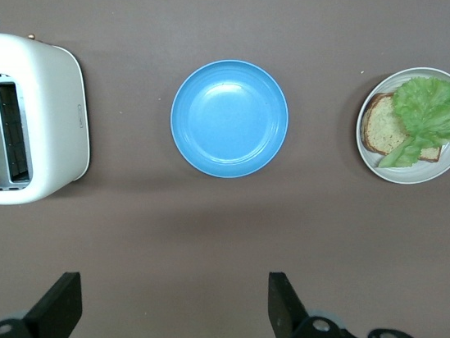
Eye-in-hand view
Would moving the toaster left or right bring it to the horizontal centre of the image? right
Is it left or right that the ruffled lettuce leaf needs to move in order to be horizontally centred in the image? left
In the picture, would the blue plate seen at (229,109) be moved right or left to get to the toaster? left
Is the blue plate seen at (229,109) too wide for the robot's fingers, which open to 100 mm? yes
